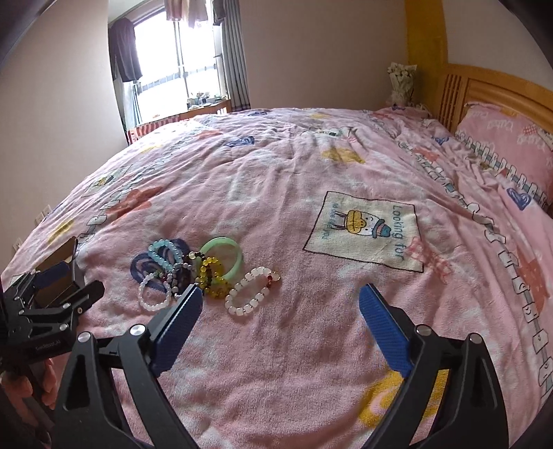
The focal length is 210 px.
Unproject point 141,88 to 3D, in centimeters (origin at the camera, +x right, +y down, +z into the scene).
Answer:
(-196.4, -199.9, 207.7)

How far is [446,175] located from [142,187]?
875mm

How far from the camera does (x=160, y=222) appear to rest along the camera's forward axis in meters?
0.371

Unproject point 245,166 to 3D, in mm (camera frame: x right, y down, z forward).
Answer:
(-88, -161, 536)

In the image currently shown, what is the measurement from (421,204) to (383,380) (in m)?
0.345

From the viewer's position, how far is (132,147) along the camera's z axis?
2.883 ft

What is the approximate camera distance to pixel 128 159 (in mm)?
736

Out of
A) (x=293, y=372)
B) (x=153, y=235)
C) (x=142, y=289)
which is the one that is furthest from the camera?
(x=153, y=235)

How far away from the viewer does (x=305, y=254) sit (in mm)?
292

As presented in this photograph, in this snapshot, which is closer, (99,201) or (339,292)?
(339,292)

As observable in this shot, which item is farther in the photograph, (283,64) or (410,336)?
(283,64)

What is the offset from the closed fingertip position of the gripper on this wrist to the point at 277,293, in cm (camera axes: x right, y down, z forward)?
(-0.3, 4.4, 12.4)

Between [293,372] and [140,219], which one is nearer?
[293,372]

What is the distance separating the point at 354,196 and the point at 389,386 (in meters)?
0.342

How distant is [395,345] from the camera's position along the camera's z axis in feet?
0.226

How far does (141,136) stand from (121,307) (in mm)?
2338

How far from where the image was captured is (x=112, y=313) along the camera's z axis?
8.88 inches

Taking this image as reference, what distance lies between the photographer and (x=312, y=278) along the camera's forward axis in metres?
0.261

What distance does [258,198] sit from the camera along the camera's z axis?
0.406m

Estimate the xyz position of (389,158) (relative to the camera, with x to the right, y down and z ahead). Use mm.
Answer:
(327, -206, 542)

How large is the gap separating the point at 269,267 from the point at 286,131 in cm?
65.9

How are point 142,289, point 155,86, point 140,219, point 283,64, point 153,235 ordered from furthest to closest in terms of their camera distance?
point 155,86 → point 283,64 → point 140,219 → point 153,235 → point 142,289

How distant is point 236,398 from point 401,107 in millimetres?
1650

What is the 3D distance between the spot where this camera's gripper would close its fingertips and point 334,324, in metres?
0.125

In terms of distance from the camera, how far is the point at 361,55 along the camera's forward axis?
4.120 feet

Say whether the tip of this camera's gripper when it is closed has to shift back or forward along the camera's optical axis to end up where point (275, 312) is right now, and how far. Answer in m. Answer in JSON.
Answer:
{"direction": "forward", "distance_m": 0.107}

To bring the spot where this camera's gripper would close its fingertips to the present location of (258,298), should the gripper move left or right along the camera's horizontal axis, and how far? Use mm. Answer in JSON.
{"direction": "left", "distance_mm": 26}
